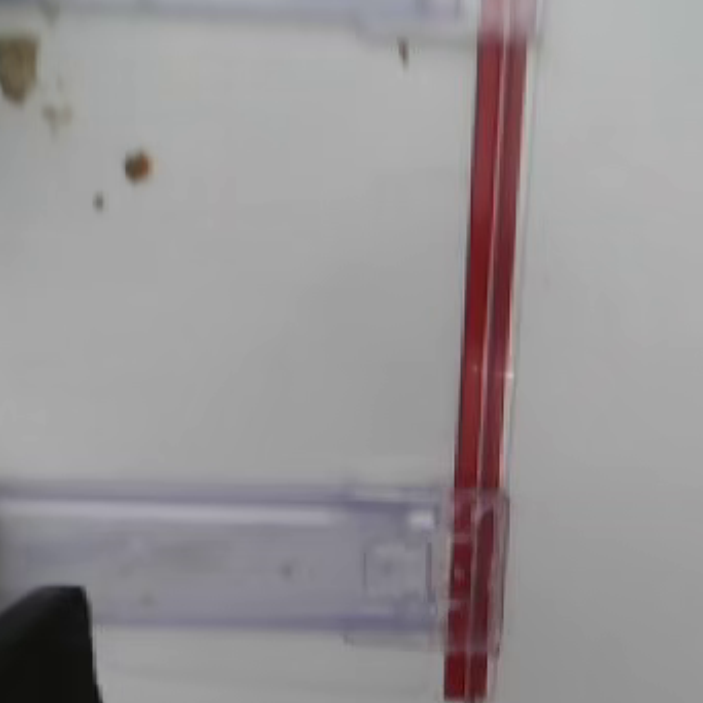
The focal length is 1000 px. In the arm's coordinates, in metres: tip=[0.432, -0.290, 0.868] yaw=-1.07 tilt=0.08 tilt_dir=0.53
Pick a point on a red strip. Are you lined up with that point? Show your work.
Red strip: pixel (484, 340)
Spot straight below the gripper: (424, 399)
Offset right in the picture: about 0.013 m
Offset up in the picture: about 0.013 m
Picture right, in the arm's axes = (cos(yaw), sin(yaw)) = (cos(-1.07), sin(-1.07)) = (0.480, -0.877)
Picture up, in the arm's axes = (-sin(yaw), cos(yaw)) = (0.877, 0.480)
Move = offset right * picture right + offset up * picture up = 0.013 * (0.480, -0.877) + 0.013 * (0.877, 0.480) = (0.018, -0.005) m
Target = tip + move = (0.432, -0.290) + (0.018, -0.005) = (0.450, -0.295) m
Length of the move = sqrt(0.018^2 + (-0.005)^2) = 0.019 m
Lined up (within 0.02 m)? 0.019 < 0.02, so yes
